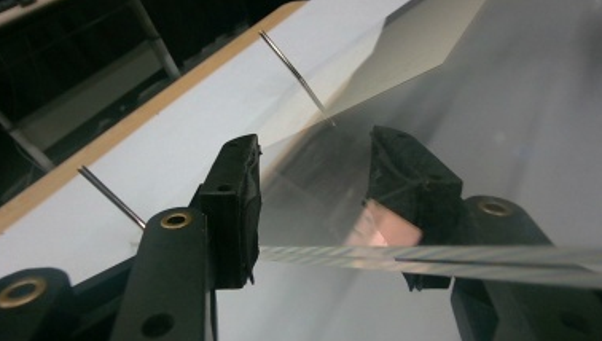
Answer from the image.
**Is the spot at (586, 180) less than 90 millimetres out from the lens?**
No.

**What's the depth of the spot at (601, 161) in this frame, in millimetres?**
215 millimetres.

**How far does the spot at (403, 281) lie from the point of view of this shot, in millimetres?**
189 millimetres.

